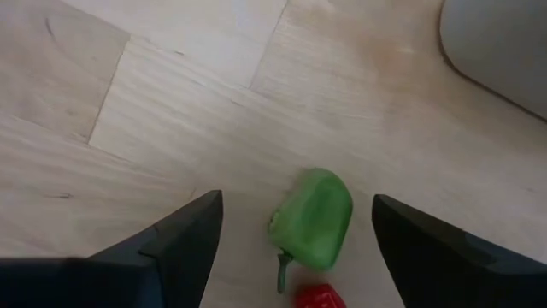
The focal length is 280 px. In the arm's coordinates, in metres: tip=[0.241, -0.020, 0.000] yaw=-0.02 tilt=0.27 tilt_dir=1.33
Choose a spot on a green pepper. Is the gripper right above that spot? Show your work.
Green pepper: at (310, 219)
Spot straight below the gripper: (301, 202)
Gap right in the image ≈ 0.004 m
Gap up in the image ≈ -0.006 m
Image right, in the arm's axes = (cos(yaw), sin(yaw)) = (cos(-0.02), sin(-0.02)) = (1.000, -0.020)
Image up, in the arm's axes = (-sin(yaw), cos(yaw)) = (0.020, 1.000)
Move = gap right * image right + gap up * image up = 0.004 * (1.000, -0.020) + (-0.006) * (0.020, 1.000) = (0.004, -0.006) m
Goal = tip + move = (0.241, -0.020) + (0.004, -0.006) = (0.245, -0.026) m
Length of the move = sqrt(0.004^2 + (-0.006)^2) = 0.007 m
Lined up (within 0.02 m)? 0.007 < 0.02, so yes
